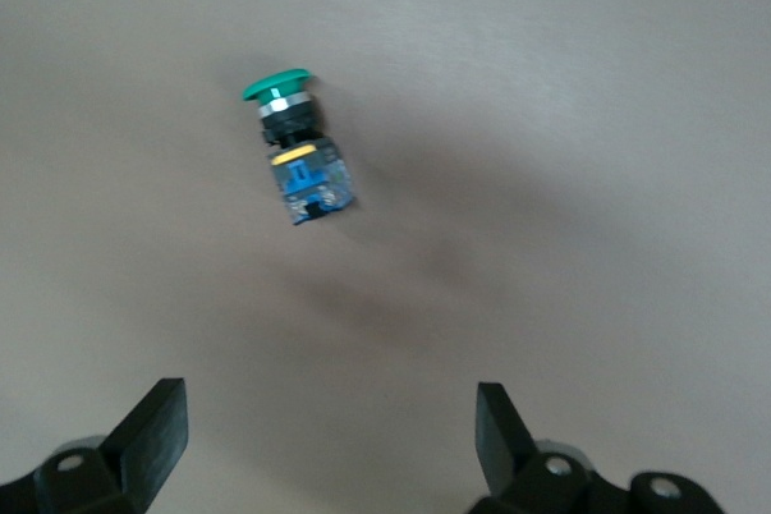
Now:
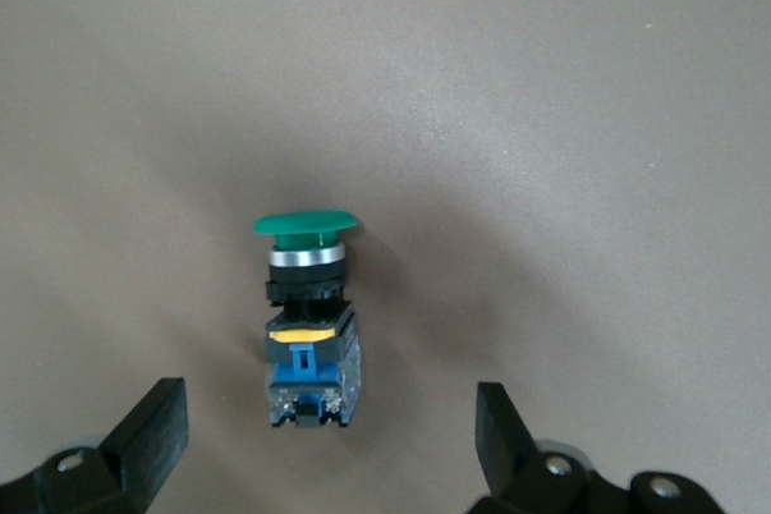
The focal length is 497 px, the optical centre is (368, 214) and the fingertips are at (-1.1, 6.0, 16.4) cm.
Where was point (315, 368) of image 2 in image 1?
[309, 176]
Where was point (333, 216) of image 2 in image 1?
[292, 71]
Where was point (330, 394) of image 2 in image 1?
[325, 192]
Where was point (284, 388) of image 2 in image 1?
[294, 195]
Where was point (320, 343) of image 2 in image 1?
[306, 156]
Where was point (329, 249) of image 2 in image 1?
[295, 95]
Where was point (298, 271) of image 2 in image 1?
[278, 114]
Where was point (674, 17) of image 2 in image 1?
out of view
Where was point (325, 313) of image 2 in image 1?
[304, 138]
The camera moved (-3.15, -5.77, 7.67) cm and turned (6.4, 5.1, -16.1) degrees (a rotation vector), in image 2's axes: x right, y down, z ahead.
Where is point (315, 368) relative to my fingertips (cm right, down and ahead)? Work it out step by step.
In image 1: (309, 176)
Lens distortion: small
Corrected for the turn = (309, 176) rotated by (-6.4, -5.1, 16.1) degrees = (270, 210)
Disparity in y = 210 - 368 = -158 px
Pixels from centre = 210 - 214 = -4 px
Depth = (focal length · move down - pixels from centre · move ahead) / disparity = (497 · (-5.77) - (-4) · 7.67) / (-158) = (-2867.69 - (-30.68)) / (-158) = -2837.01 / (-158) = 18.0 cm
Right of the camera = (x - centre x) · depth / focal length = (315 - 368) · 18.0 / 497 = -1.9 cm
Down from the camera = (y - centre y) · depth / focal length = (368 - 214) · 18.0 / 497 = 5.6 cm
Offset = (right, down, depth) - fingertips = (-1.9, 5.6, 18.0) - (-1.1, 6.0, 16.4) = (-0.8, -0.4, 1.6) cm
Between the fingers? no
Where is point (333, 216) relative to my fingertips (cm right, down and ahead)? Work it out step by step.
In image 1: (292, 71)
Lens distortion: small
Corrected for the turn = (292, 71) rotated by (-6.4, -5.1, 16.1) degrees = (284, 106)
Disparity in y = 106 - 216 = -110 px
Pixels from centre = 106 - 214 = -108 px
Depth = (focal length · move down - pixels from centre · move ahead) / disparity = (497 · (-5.77) - (-108) · 7.67) / (-110) = (-2867.69 - (-828.36)) / (-110) = -2039.33 / (-110) = 18.5 cm
Right of the camera = (x - centre x) · depth / focal length = (333 - 368) · 18.5 / 497 = -1.3 cm
Down from the camera = (y - centre y) · depth / focal length = (216 - 214) · 18.5 / 497 = 0.1 cm
Offset = (right, down, depth) - fingertips = (-1.3, 0.1, 18.5) - (-1.1, 6.0, 16.4) = (-0.2, -5.9, 2.1) cm
Between the fingers? no
